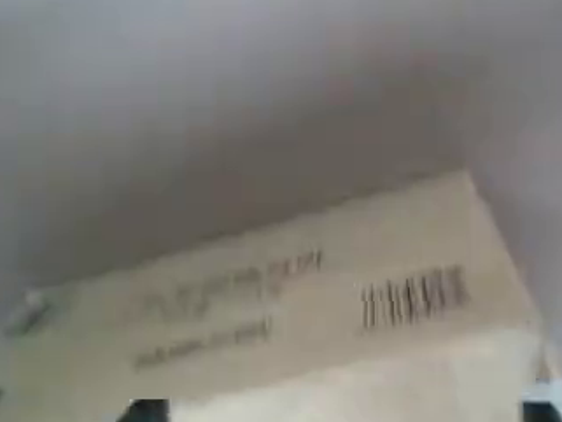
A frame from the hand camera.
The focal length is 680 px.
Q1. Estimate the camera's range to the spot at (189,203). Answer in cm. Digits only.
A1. 50.2

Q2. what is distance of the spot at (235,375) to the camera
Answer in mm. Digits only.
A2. 303

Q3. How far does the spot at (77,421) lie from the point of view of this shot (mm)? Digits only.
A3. 321

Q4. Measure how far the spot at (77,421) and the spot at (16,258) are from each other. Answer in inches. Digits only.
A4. 9.5

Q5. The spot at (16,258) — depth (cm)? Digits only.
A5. 53.1

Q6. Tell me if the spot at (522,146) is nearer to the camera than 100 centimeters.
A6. yes

